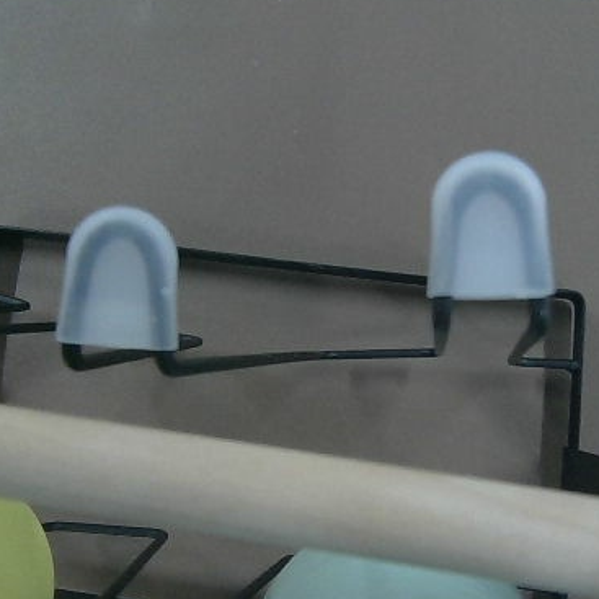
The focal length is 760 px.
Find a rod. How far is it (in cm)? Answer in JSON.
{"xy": [542, 537], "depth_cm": 10.3}
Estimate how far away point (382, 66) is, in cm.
29.5
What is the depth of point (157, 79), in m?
0.301
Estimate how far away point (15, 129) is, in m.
0.303
